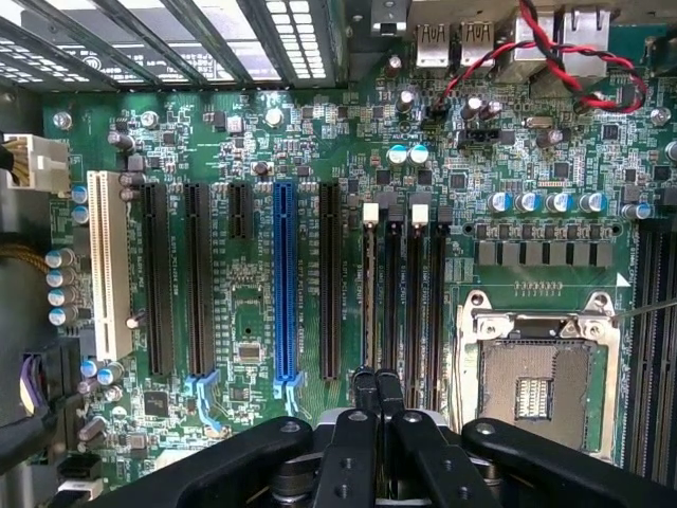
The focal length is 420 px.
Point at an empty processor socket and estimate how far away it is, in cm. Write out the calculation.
Pixel: (535, 391)
Edge pixels: (463, 366), (617, 375)
Span in the image = √((617 - 463)² + (375 - 366)²) = 154 px
True span ≈ 7.2 cm
Distance = focal length · true span / span in the image = 420 · 7.2 / 154 = 19.6 cm
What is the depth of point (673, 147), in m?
0.18
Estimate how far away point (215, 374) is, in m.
0.20
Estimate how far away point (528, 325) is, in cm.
19.2
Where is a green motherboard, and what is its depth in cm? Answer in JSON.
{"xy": [255, 306], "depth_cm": 19.9}
